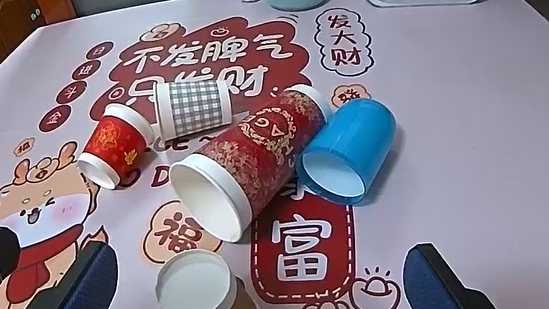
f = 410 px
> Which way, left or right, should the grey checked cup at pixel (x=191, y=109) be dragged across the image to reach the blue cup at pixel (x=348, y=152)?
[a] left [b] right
b
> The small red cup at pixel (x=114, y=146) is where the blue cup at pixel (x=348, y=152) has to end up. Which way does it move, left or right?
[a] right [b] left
b
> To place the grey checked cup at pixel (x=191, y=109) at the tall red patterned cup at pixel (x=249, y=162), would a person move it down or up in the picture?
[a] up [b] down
b
